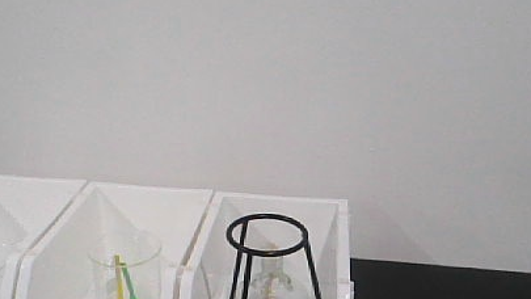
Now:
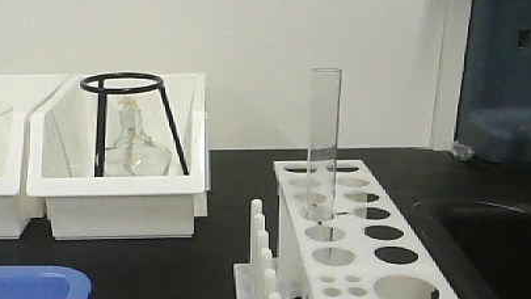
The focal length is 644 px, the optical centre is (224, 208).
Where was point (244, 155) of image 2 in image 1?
[380, 271]
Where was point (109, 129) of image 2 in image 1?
[251, 278]
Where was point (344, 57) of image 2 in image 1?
[498, 183]
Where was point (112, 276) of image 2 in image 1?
out of view
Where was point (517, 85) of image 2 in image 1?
out of view
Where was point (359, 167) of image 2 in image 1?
out of view
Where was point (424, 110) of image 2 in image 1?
out of view
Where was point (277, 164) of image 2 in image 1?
out of view
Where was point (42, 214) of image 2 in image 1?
out of view
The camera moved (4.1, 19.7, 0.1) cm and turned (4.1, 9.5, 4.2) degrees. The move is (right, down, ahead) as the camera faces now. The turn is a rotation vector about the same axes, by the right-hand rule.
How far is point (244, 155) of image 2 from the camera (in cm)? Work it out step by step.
In image 1: (380, 271)
Lens distortion: small
Corrected for the turn = (380, 271) rotated by (-4.1, -9.5, -4.2) degrees = (277, 308)
Disparity in y = 308 - 155 = 153 px
Pixels from centre = 308 - 208 = 100 px
Depth = (focal length * move down - pixels from centre * move ahead) / disparity = (644 * 19.7 - 100 * 0.1) / 153 = (12686.8 - 10) / 153 = 12676.8 / 153 = 82.9 cm
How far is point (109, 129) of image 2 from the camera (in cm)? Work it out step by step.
In image 1: (251, 278)
Lens distortion: small
Corrected for the turn = (251, 278) rotated by (-4.1, -9.5, -4.2) degrees = (150, 327)
Disparity in y = 327 - 129 = 198 px
Pixels from centre = 327 - 208 = 119 px
Depth = (focal length * move down - pixels from centre * move ahead) / disparity = (644 * 19.7 - 119 * 0.1) / 198 = (12686.8 - 11.9) / 198 = 12674.9 / 198 = 64.0 cm
